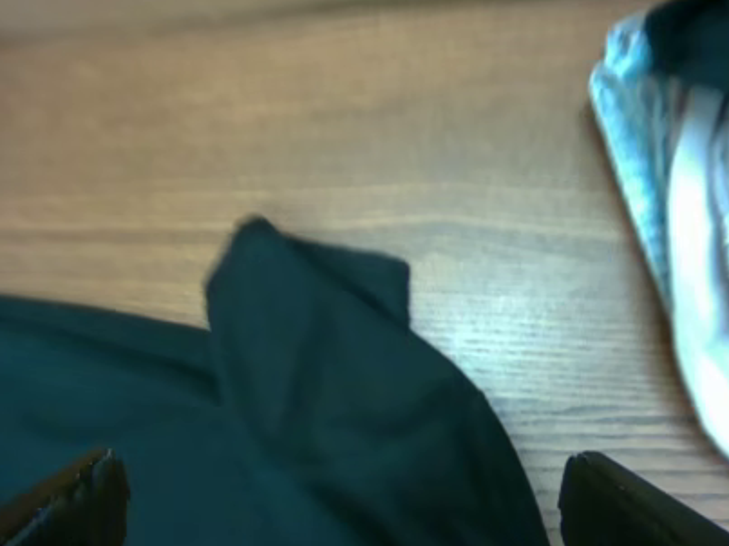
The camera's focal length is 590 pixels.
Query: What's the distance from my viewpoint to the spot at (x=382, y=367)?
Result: Roughly 0.329 metres.
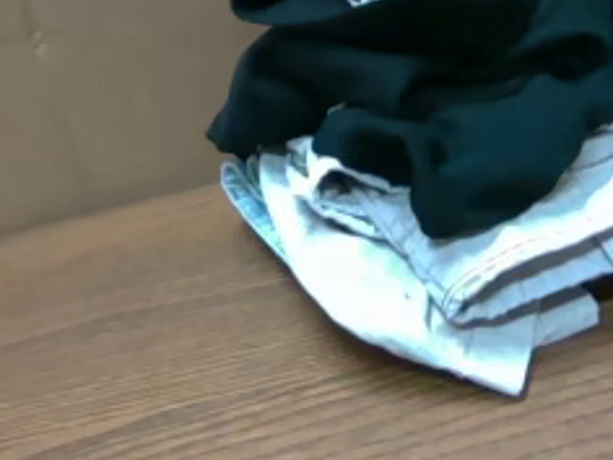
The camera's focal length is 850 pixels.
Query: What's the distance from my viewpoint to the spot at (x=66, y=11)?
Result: Roughly 0.565 metres.
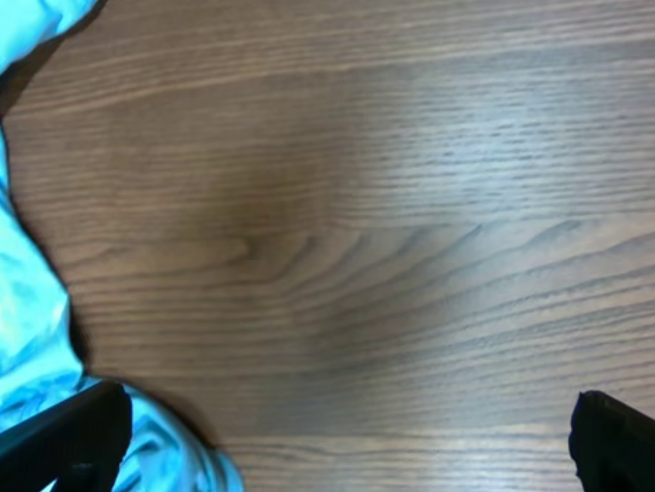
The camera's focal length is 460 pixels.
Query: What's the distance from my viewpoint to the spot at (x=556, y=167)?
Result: Roughly 0.241 metres.
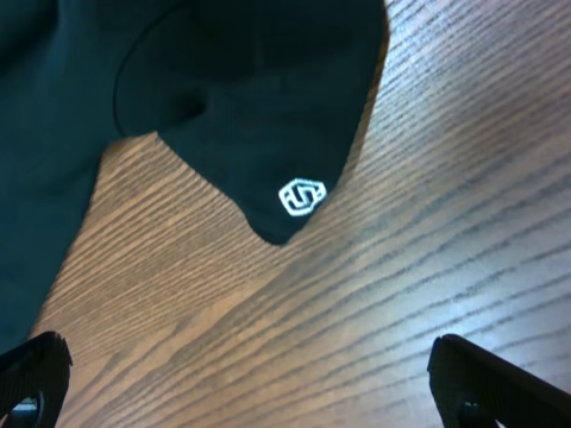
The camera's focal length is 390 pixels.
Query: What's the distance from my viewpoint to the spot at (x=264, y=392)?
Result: Roughly 0.224 metres.
